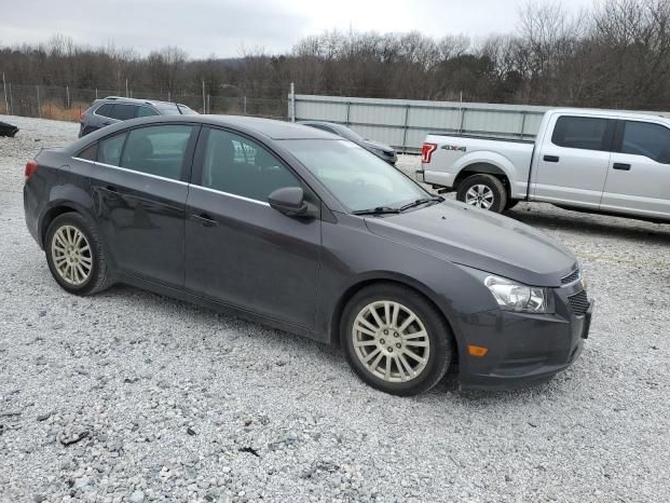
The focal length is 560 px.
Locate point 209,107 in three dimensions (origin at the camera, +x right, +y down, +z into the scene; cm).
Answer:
(-879, -1012, 3901)

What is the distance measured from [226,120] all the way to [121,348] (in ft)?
5.98

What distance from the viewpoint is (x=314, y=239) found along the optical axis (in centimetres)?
358

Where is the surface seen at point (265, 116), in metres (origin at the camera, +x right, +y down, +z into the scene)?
(-4.62, -9.05, 37.15)

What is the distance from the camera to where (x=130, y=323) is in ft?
14.1

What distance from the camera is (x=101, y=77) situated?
5617 cm

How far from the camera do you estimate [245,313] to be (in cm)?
390

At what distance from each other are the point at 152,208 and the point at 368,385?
2.07 m

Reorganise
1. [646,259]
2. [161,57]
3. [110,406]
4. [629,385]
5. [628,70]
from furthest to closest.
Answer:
[161,57] > [628,70] > [646,259] > [629,385] > [110,406]

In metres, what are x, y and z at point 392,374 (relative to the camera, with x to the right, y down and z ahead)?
(0.35, 0.76, 3.45)

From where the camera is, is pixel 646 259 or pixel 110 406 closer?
pixel 110 406

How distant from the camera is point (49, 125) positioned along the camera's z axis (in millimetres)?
31653

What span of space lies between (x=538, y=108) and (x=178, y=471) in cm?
2352

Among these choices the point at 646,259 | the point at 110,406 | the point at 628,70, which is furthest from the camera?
the point at 628,70

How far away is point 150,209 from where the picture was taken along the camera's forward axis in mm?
4181

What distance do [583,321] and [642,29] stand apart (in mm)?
38187

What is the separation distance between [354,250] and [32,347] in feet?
7.61

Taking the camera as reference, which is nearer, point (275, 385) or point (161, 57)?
point (275, 385)

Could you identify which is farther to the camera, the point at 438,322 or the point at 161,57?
the point at 161,57

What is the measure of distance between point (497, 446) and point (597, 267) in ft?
15.6

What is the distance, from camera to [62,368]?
11.6ft

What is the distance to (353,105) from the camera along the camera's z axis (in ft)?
89.3

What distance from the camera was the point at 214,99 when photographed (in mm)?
38823
